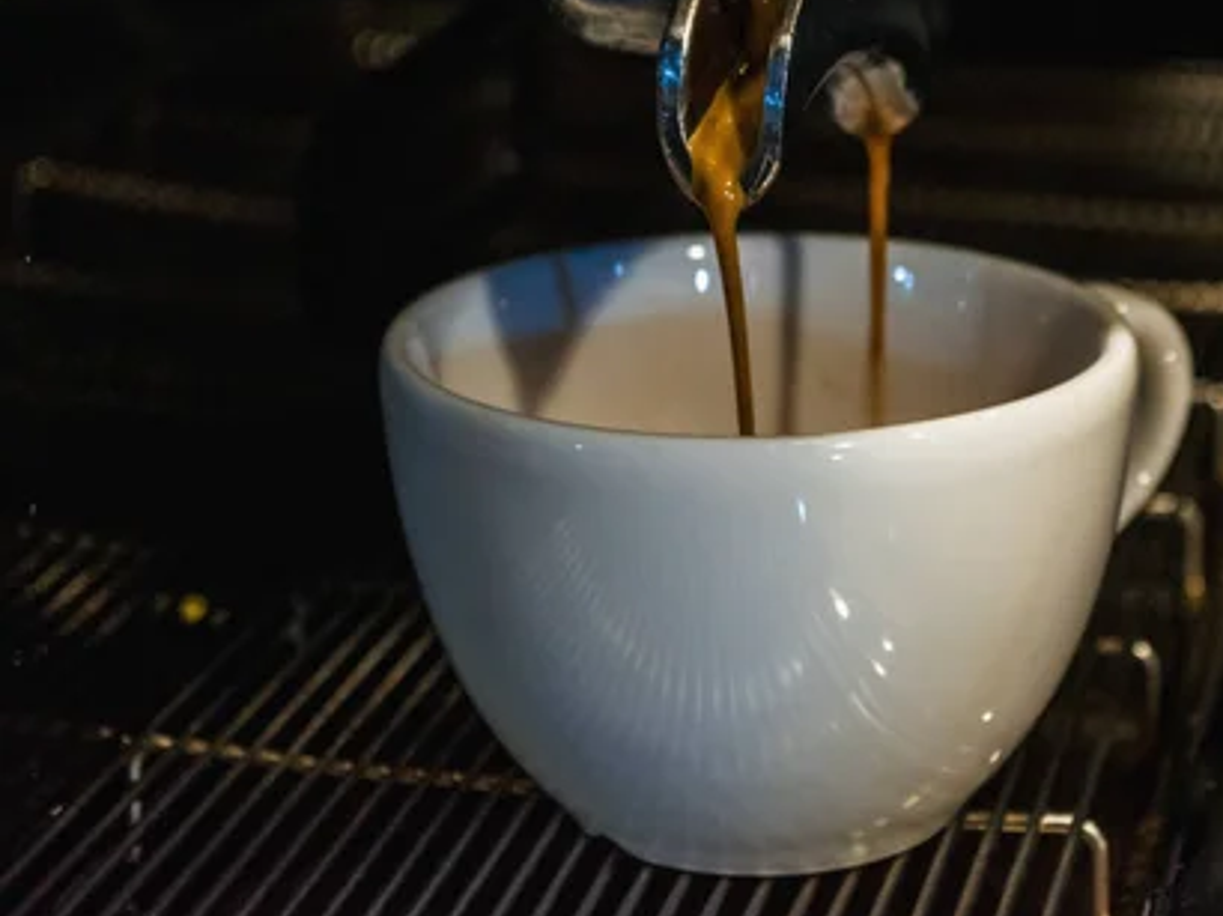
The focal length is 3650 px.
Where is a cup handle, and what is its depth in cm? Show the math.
Pixel: (1152, 395)
Endpoints: (1123, 529), (1152, 299)
Size in pixels = √((1152 - 1123)² + (529 - 299)²) = 232 px
Real size ≈ 3.0 cm
Distance from the camera = focal length · real size / size in pixels = 3650 · 3.0 / 232 = 47.2 cm
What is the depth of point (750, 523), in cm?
40.4
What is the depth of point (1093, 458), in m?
0.428
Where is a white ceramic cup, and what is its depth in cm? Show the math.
Pixel: (771, 547)
Endpoints: (419, 559), (1158, 481)
Size in pixels = √((1158 - 419)² + (559 - 481)²) = 743 px
Real size ≈ 8.6 cm
Distance from the camera = focal length · real size / size in pixels = 3650 · 8.6 / 743 = 42.2 cm
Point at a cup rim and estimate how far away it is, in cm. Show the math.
Pixel: (887, 434)
Endpoints: (380, 356), (1137, 350)
Size in pixels = √((1137 - 380)² + (356 - 350)²) = 757 px
Real size ≈ 9.0 cm
Distance from the camera = focal length · real size / size in pixels = 3650 · 9.0 / 757 = 43.4 cm
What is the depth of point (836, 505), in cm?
40.6
